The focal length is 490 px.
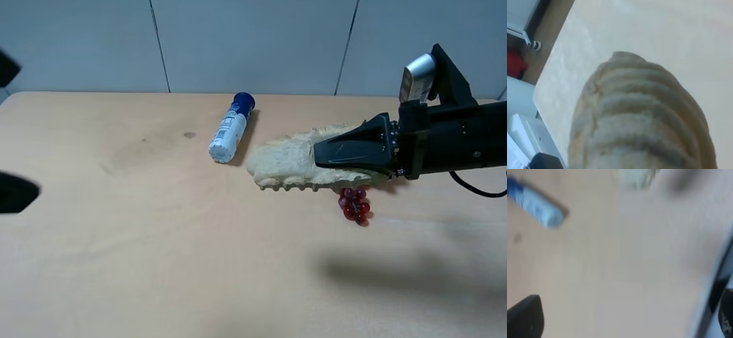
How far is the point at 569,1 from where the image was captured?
330.8cm

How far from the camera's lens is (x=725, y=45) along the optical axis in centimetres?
44.4

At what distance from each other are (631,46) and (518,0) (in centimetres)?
321.2

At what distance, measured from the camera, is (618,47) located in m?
0.617

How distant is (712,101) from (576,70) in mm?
307

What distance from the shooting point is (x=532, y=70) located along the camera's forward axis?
3.422m

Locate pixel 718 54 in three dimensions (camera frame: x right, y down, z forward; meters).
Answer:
(0.090, -0.027, 0.448)

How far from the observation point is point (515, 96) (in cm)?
305.7

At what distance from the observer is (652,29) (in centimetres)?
56.2

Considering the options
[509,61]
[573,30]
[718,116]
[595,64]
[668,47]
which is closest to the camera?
[718,116]

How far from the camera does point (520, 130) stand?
1643mm

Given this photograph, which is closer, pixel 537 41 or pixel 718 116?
pixel 718 116

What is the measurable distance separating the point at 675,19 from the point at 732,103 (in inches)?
5.89

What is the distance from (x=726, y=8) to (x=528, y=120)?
130.9 centimetres

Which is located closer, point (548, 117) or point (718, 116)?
point (718, 116)

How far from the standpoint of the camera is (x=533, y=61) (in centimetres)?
347.4

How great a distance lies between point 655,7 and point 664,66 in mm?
92

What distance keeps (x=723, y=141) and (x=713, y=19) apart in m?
0.129

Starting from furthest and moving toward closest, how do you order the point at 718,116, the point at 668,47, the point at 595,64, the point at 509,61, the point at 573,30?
the point at 509,61, the point at 573,30, the point at 595,64, the point at 668,47, the point at 718,116

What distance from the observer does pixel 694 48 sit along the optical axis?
1.577 ft

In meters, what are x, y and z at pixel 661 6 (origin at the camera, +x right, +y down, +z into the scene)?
(0.048, -0.091, 0.563)

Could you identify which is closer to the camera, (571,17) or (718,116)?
(718,116)

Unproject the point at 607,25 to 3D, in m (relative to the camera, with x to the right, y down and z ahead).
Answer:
(-0.018, -0.081, 0.666)
